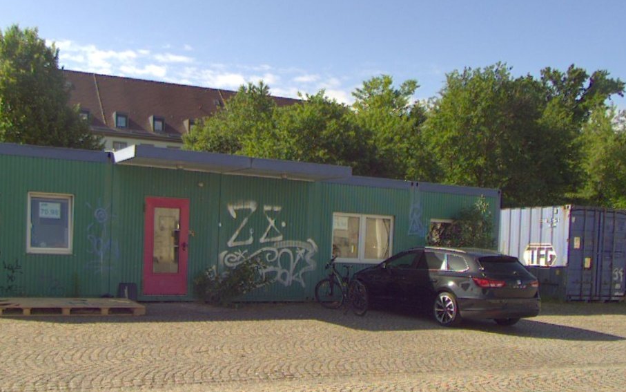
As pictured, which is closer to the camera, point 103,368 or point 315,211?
point 103,368

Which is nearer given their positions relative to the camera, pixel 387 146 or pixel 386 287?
pixel 386 287

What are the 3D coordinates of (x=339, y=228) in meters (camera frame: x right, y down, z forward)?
(0.66, 0.83, 18.06)

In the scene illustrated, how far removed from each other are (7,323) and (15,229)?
397cm

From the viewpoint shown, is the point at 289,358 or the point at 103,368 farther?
the point at 289,358

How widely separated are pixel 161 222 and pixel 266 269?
444cm

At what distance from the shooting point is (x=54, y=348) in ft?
25.9

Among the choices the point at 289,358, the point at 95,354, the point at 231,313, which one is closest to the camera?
the point at 95,354

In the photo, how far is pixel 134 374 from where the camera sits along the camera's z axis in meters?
7.03

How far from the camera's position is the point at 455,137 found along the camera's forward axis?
161 feet

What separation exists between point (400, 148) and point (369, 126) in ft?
16.5

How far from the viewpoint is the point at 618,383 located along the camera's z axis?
309 inches

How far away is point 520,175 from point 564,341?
118 feet

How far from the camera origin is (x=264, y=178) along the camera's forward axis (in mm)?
15701

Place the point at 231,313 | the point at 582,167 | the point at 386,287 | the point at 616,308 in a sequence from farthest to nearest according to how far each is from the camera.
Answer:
the point at 582,167, the point at 616,308, the point at 386,287, the point at 231,313

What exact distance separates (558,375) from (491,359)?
117cm

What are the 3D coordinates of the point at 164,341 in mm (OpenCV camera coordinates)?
(-1972, 1849, 8736)

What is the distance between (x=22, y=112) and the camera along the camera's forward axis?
34263 mm

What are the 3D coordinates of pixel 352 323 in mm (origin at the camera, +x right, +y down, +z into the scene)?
(657, 2077, 11594)

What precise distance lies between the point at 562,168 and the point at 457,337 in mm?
39664

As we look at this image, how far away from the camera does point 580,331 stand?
12.4m

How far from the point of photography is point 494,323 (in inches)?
500

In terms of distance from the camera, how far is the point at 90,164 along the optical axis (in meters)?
13.6
